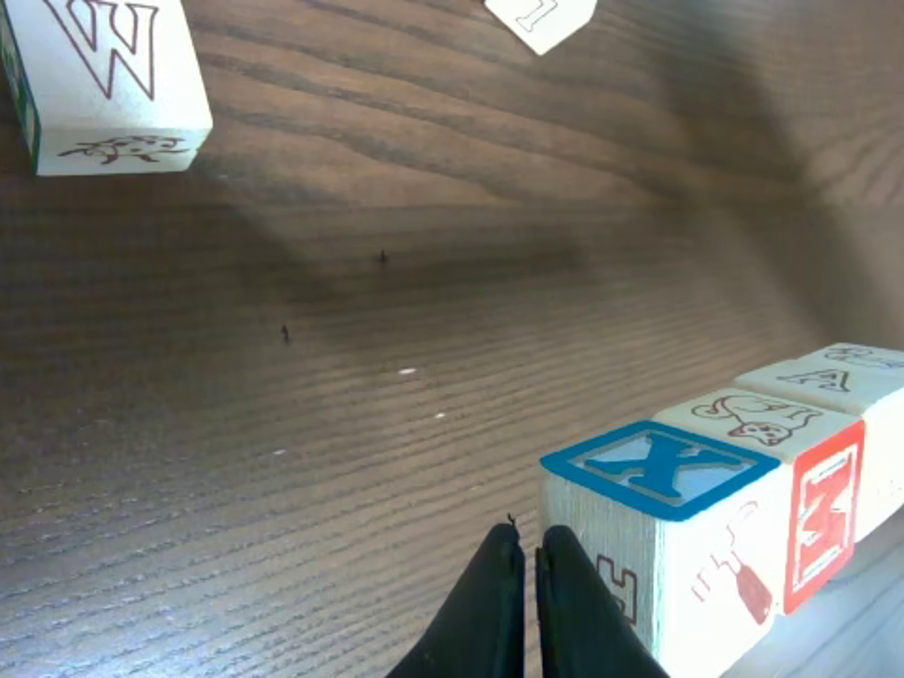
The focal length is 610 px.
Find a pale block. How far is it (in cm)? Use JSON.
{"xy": [665, 496], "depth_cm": 8.9}
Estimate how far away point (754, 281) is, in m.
0.333
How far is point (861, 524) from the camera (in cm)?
12.4
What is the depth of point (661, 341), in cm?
27.3
